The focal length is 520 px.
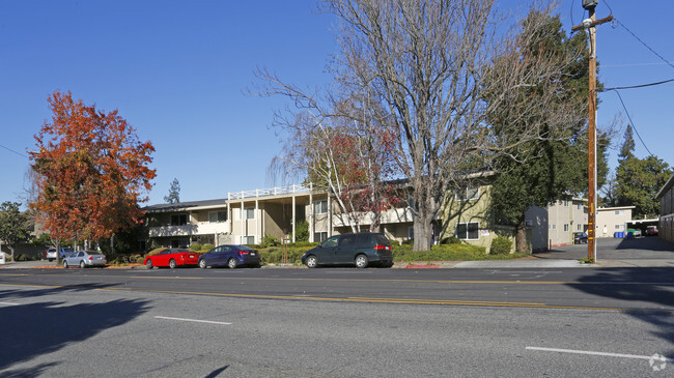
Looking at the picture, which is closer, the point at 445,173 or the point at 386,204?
the point at 445,173

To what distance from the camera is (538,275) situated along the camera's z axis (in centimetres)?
1625

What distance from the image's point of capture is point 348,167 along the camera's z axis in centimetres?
3494

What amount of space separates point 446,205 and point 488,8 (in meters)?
15.8

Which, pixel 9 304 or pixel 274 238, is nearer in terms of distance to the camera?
pixel 9 304

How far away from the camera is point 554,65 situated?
89.9 feet

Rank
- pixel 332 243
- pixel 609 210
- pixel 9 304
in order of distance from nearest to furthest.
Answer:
pixel 9 304
pixel 332 243
pixel 609 210

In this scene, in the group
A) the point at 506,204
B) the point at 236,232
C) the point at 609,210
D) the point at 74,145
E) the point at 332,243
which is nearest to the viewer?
the point at 332,243

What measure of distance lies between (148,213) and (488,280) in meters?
48.1

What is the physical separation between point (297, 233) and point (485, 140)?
2135 cm

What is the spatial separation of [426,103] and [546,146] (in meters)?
8.97

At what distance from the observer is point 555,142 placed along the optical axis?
31.5 metres

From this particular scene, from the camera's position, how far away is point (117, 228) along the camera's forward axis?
142 feet

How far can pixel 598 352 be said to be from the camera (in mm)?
6332

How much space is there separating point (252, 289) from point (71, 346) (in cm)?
802

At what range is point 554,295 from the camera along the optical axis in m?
11.5

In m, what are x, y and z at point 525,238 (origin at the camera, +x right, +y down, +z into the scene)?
(12.87, 3.40, 35.78)

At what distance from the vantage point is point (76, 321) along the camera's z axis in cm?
1089

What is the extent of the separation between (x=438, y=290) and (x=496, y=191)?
70.9ft

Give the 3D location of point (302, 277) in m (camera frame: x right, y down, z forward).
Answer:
(-1.34, 3.40, 20.20)

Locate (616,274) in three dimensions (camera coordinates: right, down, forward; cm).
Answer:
(831, 256, 1556)

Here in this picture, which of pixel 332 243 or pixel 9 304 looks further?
pixel 332 243

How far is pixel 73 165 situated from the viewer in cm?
3966
